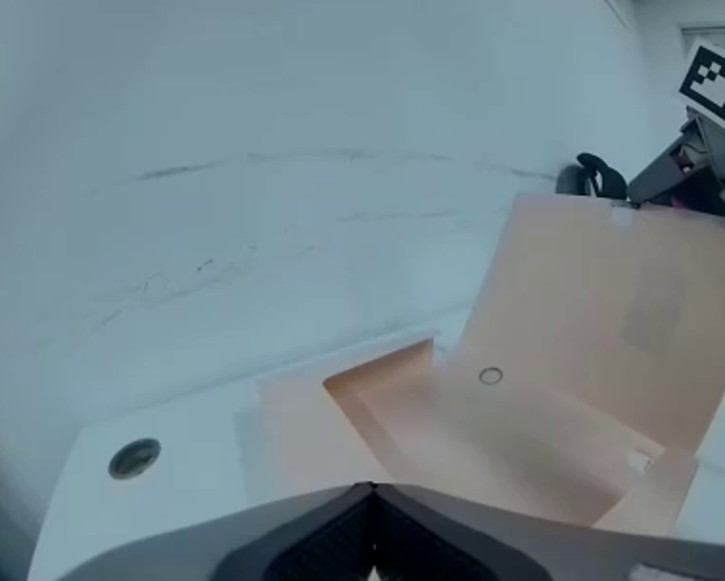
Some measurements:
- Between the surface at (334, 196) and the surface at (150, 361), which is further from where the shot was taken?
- the surface at (334, 196)
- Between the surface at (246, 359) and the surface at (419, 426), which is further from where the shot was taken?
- the surface at (246, 359)
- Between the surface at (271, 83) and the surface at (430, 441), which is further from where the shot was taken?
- the surface at (271, 83)
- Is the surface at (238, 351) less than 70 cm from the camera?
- yes
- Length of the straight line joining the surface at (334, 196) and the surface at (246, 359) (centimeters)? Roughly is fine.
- approximately 29 cm
